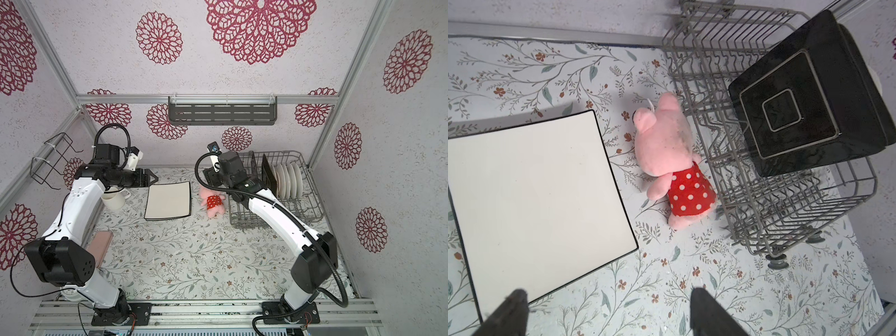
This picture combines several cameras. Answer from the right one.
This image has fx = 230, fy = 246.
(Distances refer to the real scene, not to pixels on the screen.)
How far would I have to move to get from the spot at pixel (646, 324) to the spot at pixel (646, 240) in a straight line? 11.7 cm
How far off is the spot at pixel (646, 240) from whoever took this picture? 38.9 cm
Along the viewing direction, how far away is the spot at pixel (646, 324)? 35.7 cm
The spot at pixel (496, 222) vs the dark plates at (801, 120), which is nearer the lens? the spot at pixel (496, 222)
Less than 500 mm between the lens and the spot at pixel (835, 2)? no
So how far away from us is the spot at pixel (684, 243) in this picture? 43.3 cm
